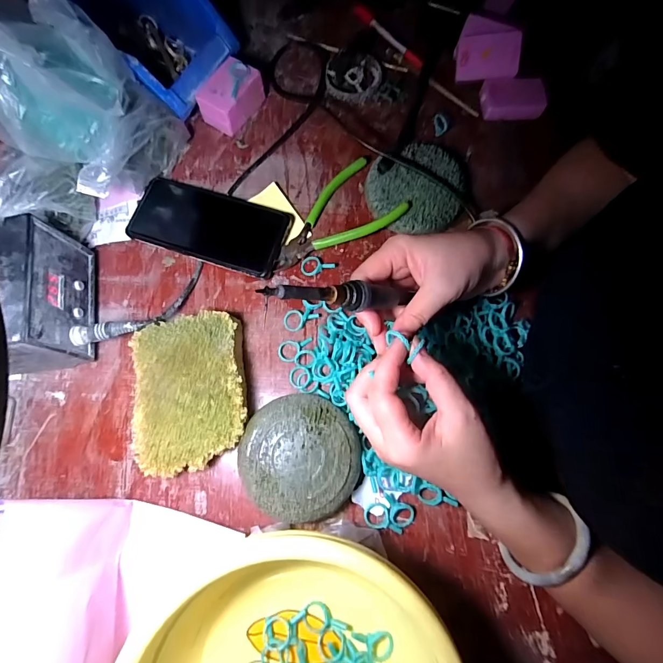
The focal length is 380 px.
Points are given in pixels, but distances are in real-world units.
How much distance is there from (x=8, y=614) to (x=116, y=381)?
7.61 inches

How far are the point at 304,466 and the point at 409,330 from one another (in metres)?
0.143

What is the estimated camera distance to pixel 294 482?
0.313 m

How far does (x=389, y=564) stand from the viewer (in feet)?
0.828

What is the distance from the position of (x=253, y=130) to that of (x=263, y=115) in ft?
0.073

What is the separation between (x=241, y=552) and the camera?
250 mm

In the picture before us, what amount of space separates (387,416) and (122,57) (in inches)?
16.44

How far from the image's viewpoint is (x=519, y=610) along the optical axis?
0.318 metres

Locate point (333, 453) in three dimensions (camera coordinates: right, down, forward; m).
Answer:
(0.002, 0.104, 0.320)

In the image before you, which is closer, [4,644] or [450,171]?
[4,644]

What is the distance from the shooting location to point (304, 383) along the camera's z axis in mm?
363

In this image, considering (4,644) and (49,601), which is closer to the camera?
(4,644)

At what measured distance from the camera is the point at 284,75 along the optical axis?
468 millimetres

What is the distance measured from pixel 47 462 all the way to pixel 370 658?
1.084 feet

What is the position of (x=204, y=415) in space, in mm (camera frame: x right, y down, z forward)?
(-109, 73, 326)

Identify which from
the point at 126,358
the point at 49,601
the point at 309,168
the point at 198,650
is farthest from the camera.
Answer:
the point at 309,168

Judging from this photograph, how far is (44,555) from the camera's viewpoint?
9.90 inches

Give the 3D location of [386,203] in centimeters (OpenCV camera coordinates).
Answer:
(5.8, -13.5, 39.9)

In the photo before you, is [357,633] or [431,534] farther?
[431,534]

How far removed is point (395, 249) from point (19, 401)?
1.250 ft

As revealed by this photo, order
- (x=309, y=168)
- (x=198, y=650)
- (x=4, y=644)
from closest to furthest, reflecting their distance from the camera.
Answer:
(x=4, y=644)
(x=198, y=650)
(x=309, y=168)

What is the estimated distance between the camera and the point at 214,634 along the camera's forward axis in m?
0.299

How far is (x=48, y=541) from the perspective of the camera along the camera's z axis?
0.848 feet
